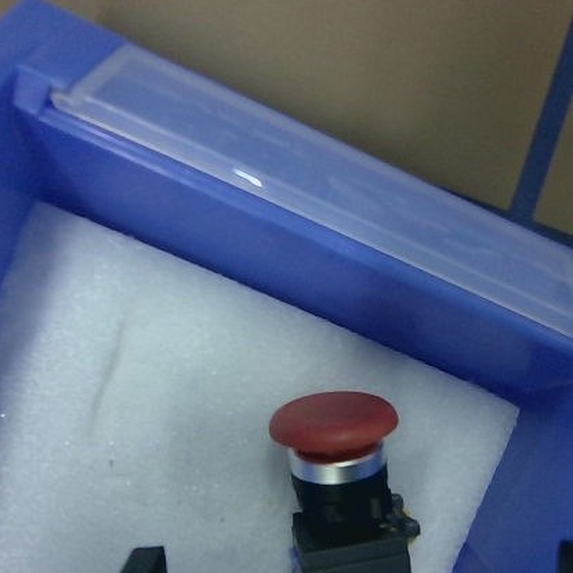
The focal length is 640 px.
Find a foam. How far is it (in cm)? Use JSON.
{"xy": [130, 376], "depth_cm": 19.9}
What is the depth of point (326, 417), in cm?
18.4
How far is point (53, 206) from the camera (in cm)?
19.4
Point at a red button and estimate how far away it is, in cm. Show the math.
Pixel: (336, 425)
Opposite edges: (269, 427), (395, 427)
Apparent size = 395 − 269 = 126 px
Actual size ≈ 3.6 cm
Depth = focal length × actual size / apparent size = 640 × 3.6 / 126 = 18.3 cm
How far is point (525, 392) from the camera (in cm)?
21.6
